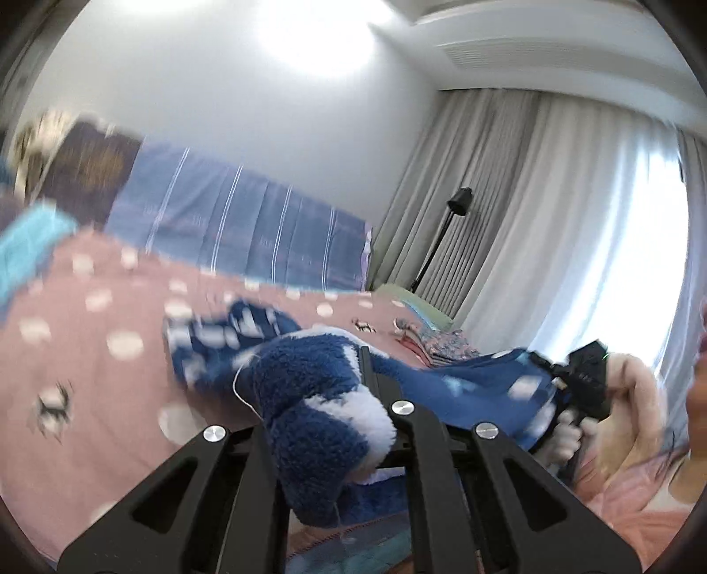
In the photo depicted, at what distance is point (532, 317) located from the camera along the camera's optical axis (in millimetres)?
1162

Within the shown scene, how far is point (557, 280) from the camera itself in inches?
41.88

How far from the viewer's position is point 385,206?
196.4 centimetres

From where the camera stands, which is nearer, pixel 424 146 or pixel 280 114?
pixel 280 114

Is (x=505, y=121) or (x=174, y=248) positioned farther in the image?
(x=505, y=121)

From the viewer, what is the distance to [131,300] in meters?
0.435

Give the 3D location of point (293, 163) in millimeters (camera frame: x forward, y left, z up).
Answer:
(1434, 318, 712)

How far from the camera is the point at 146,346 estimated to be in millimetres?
349

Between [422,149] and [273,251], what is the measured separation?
1402 millimetres

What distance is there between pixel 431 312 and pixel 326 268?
626mm

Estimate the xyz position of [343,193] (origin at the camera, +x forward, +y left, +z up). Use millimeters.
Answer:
(1703, 31, 612)

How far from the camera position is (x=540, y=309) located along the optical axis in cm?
113.1

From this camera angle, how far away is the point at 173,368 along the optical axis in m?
0.335

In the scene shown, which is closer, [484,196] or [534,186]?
[534,186]

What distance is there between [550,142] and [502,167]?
37.0 centimetres

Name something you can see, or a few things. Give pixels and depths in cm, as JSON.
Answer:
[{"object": "blue fleece garment", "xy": [318, 398], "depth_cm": 6.8}]

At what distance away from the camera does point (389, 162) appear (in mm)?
1830

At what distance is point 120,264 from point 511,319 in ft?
5.478
